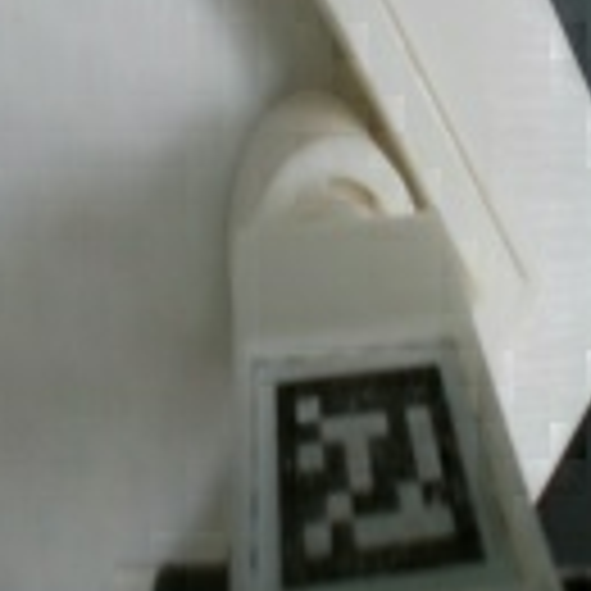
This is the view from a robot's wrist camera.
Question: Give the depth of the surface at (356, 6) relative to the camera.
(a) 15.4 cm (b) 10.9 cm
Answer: b

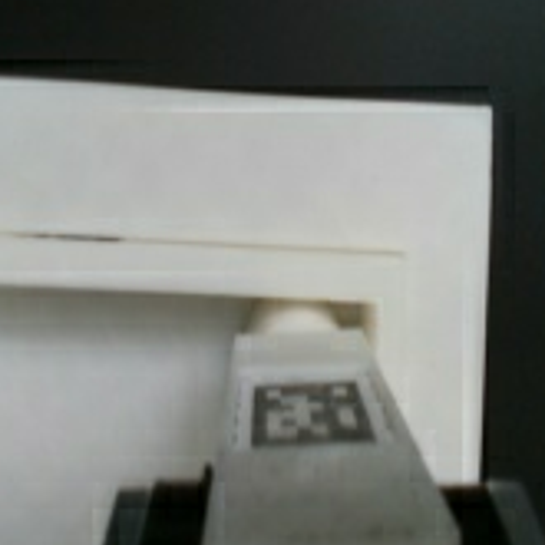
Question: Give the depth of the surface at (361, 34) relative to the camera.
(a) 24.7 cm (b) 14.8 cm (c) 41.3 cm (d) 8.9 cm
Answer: b

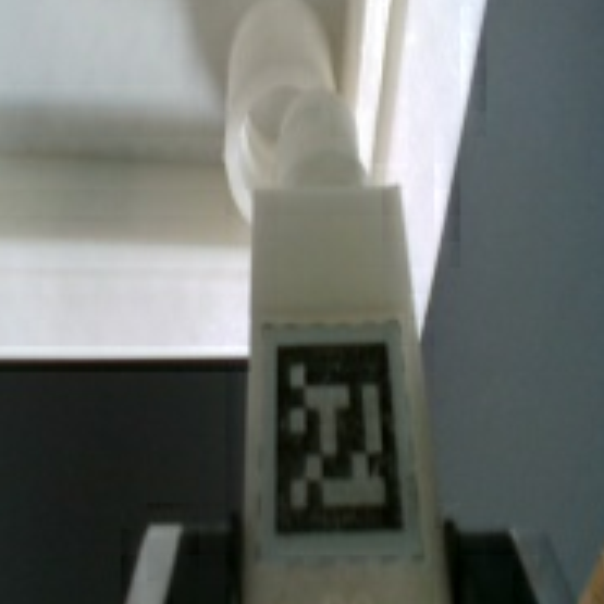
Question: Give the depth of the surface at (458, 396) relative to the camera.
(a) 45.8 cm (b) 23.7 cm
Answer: b

